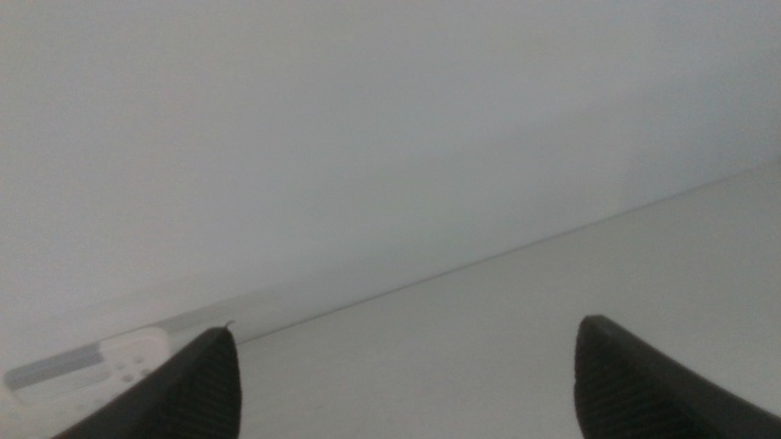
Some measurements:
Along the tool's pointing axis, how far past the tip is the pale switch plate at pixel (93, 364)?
About 0.288 m.
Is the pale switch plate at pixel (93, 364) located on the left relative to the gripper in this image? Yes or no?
Yes.
